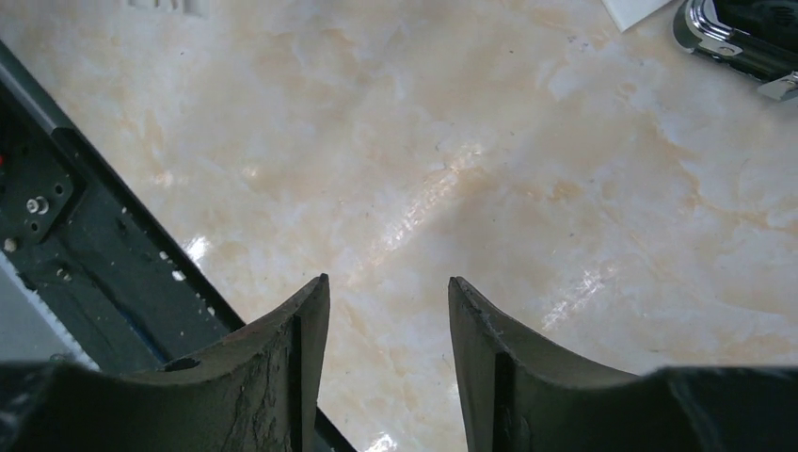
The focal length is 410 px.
Q: What is the fingertip distance to the black rail seen at (56, 216)? A rough figure will do.
A: 292 mm
